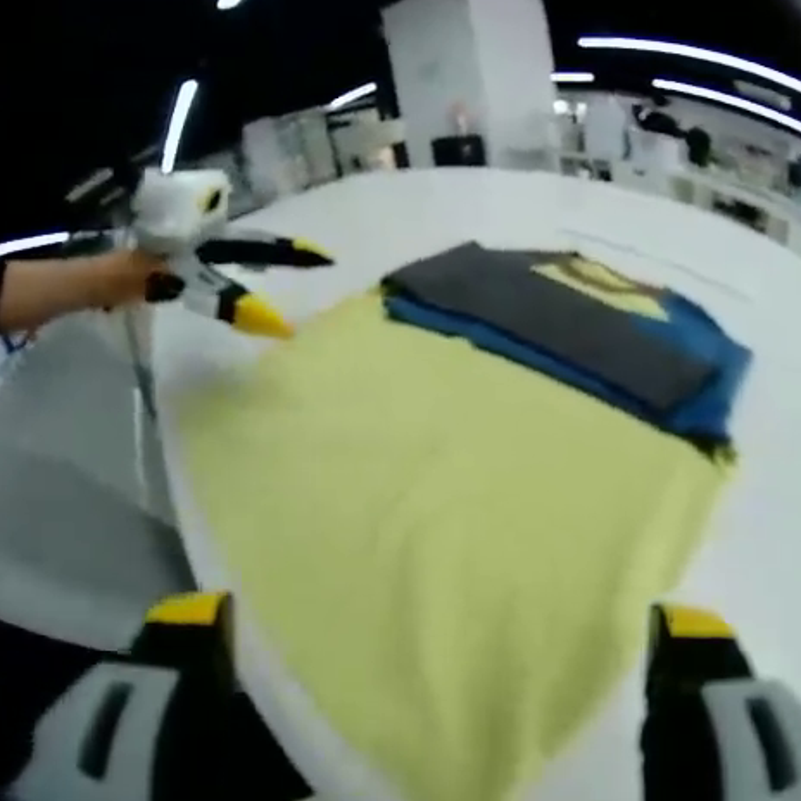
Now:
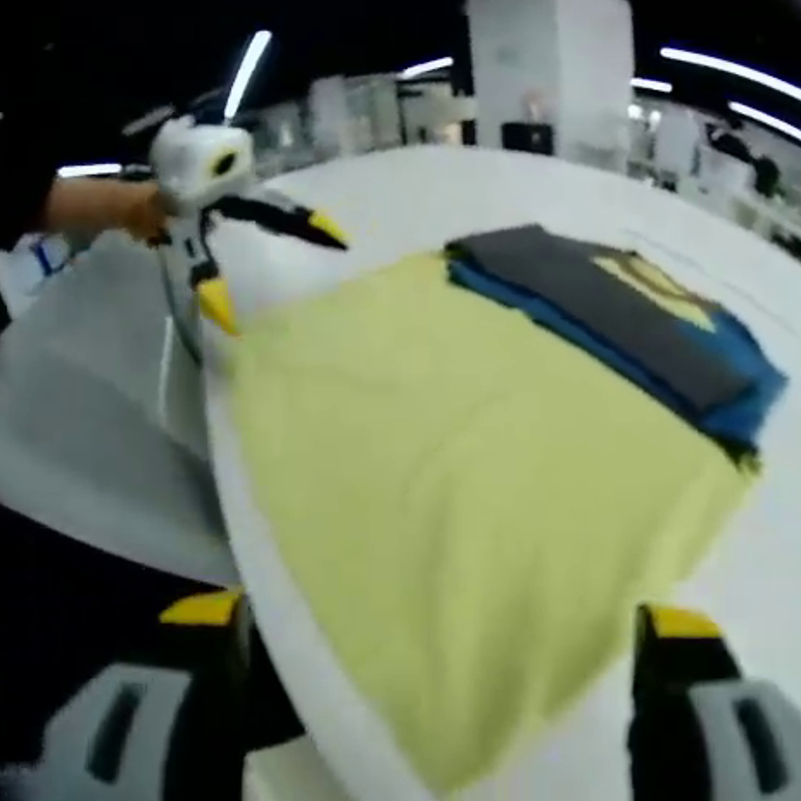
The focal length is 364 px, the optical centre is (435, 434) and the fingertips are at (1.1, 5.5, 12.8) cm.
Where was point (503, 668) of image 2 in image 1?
[493, 710]
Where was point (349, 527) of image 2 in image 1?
[319, 593]
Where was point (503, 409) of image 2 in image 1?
[455, 450]
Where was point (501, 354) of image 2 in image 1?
[447, 390]
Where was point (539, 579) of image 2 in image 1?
[518, 615]
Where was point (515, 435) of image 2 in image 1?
[471, 475]
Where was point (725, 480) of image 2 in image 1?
[700, 477]
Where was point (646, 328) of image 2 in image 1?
[595, 333]
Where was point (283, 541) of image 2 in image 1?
[259, 614]
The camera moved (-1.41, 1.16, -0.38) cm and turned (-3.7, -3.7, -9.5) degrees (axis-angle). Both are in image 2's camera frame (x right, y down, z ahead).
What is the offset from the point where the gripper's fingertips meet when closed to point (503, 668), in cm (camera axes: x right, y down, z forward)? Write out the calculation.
Same point in image 1: (493, 710)
Lens distortion: too large to triangulate
Depth: about 12.0 cm
Right of the camera: about 2.7 cm
Down from the camera: about 9.2 cm
Offset = (right, down, depth) - fingertips = (2.7, 9.2, 12.0) - (1.1, 5.5, 12.8) = (1.6, 3.7, -0.8) cm
Between the fingers? no
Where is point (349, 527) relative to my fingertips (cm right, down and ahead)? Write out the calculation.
Same point in image 1: (319, 593)
Lens distortion: too large to triangulate
Depth: about 16.6 cm
Right of the camera: about -4.1 cm
Down from the camera: about 4.4 cm
Offset = (right, down, depth) - fingertips = (-4.1, 4.4, 16.6) - (1.1, 5.5, 12.8) = (-5.2, -1.1, 3.8) cm
Between the fingers? no
